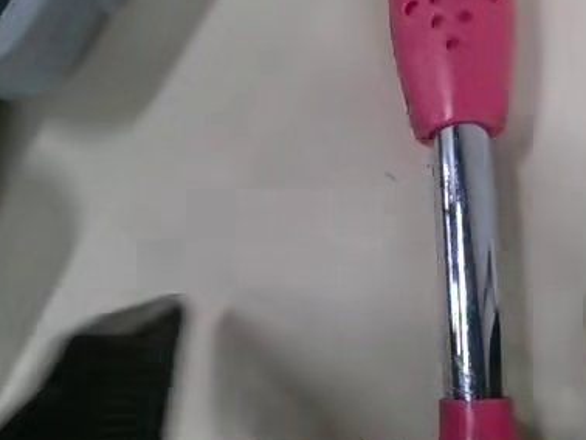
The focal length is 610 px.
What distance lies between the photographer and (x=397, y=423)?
0.327ft

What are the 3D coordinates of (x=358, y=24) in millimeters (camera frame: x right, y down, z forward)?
(13, -37, 117)

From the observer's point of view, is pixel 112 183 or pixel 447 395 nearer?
pixel 447 395

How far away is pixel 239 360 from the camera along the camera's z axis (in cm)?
10.7

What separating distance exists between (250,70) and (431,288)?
5.4cm

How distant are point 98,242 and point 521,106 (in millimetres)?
81

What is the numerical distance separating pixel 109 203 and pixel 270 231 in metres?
0.031

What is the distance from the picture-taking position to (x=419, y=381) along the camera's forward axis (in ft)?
0.329

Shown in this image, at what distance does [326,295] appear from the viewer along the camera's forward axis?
107 millimetres

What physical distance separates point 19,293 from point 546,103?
0.102 metres

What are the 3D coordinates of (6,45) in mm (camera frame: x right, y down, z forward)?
(-49, -30, 111)

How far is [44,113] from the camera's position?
12.3 cm

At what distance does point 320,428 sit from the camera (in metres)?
0.102

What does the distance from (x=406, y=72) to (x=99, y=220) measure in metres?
0.062

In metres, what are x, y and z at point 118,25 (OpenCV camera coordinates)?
(-0.034, -0.038, 0.124)

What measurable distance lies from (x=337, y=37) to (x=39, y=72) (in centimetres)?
5.6

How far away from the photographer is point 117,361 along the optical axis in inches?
2.98

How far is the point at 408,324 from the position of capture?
0.103 meters

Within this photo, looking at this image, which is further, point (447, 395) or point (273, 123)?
point (273, 123)

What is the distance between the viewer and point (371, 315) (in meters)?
0.105
